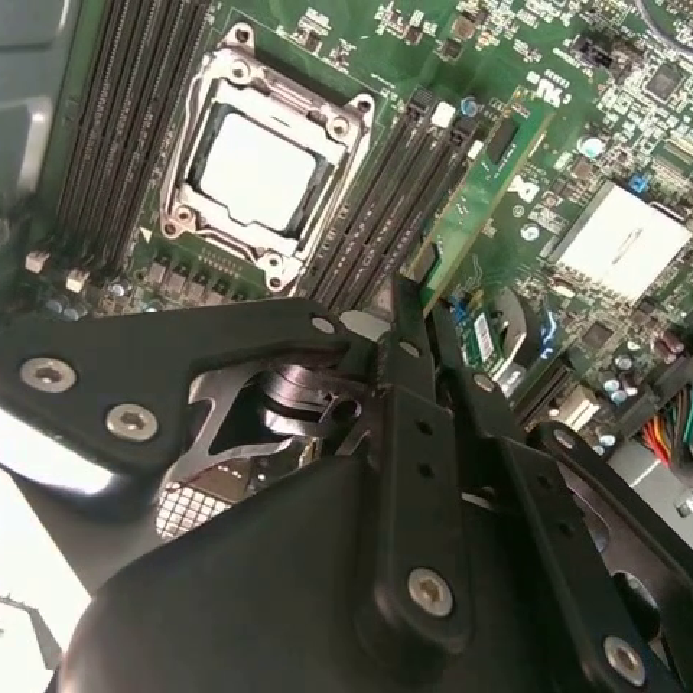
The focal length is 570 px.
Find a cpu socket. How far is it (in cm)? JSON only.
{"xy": [260, 160], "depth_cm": 24.8}
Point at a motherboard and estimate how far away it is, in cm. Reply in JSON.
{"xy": [663, 130], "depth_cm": 23.8}
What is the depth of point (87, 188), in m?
0.263
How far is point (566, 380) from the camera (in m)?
0.293
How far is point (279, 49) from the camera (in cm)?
23.2
